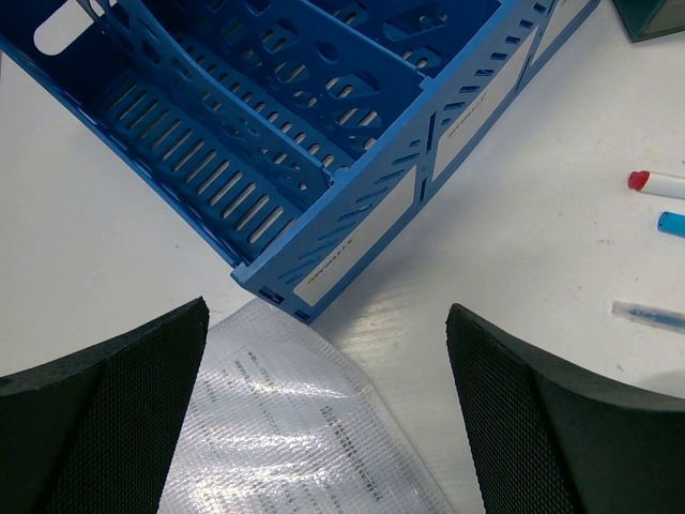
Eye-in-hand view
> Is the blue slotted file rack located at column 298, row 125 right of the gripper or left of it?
left
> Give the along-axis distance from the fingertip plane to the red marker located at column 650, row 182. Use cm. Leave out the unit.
12.4
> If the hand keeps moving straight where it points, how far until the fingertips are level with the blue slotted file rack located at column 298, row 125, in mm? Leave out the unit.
185
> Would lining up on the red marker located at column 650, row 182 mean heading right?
yes
